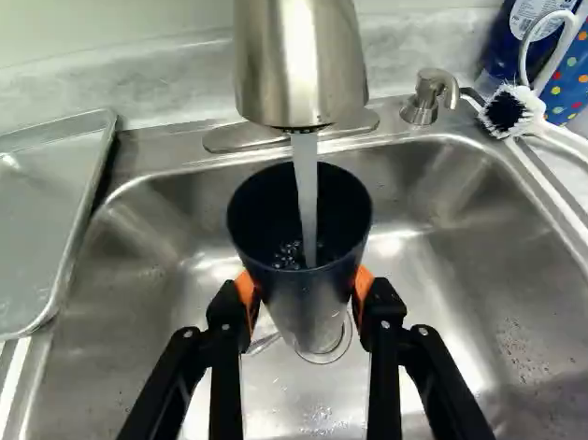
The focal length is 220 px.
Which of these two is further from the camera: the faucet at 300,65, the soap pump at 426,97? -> soap pump
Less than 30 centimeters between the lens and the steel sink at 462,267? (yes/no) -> No.
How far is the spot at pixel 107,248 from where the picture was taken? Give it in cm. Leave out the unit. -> 28.0
